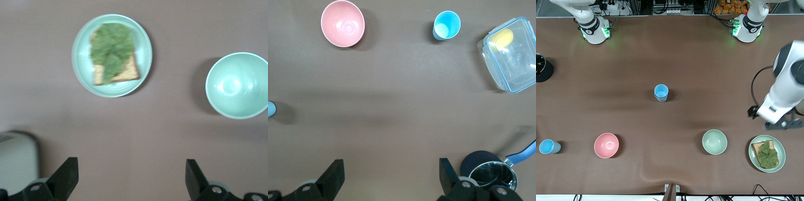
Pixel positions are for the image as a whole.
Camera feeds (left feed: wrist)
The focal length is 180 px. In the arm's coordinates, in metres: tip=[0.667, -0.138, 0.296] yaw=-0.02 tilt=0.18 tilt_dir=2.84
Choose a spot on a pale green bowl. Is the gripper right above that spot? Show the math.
Pale green bowl: at (241, 84)
Going straight down, the gripper lands at: (160, 120)
Error right in the image ≈ 0.184 m
Error up in the image ≈ 0.084 m
Image right, in the arm's axes = (cos(yaw), sin(yaw)) = (cos(-0.02), sin(-0.02)) = (1.000, -0.020)
Image up, in the arm's axes = (-sin(yaw), cos(yaw)) = (0.020, 1.000)
Move = error right × image right + error up × image up = 0.184 × (1.000, -0.020) + 0.084 × (0.020, 1.000) = (0.186, 0.080) m
Target = tip + move = (0.667, -0.138) + (0.186, 0.080) = (0.853, -0.058) m
Length of the move = √(0.186² + 0.080²) = 0.202 m
Lined up (within 0.02 m)? 0.202 ≥ 0.02, so no
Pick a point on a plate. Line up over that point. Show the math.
Plate: at (81, 56)
Going straight down, the gripper lands at: (160, 120)
Error right in the image ≈ -0.196 m
Error up in the image ≈ 0.165 m
Image right, in the arm's axes = (cos(yaw), sin(yaw)) = (cos(-0.02), sin(-0.02)) = (1.000, -0.020)
Image up, in the arm's axes = (-sin(yaw), cos(yaw)) = (0.020, 1.000)
Move = error right × image right + error up × image up = -0.196 × (1.000, -0.020) + 0.165 × (0.020, 1.000) = (-0.193, 0.169) m
Target = tip + move = (0.667, -0.138) + (-0.193, 0.169) = (0.474, 0.031) m
Length of the move = √((-0.193)² + 0.169²) = 0.257 m
Lined up already (within 0.02 m)? 0.257 ≥ 0.02, so no
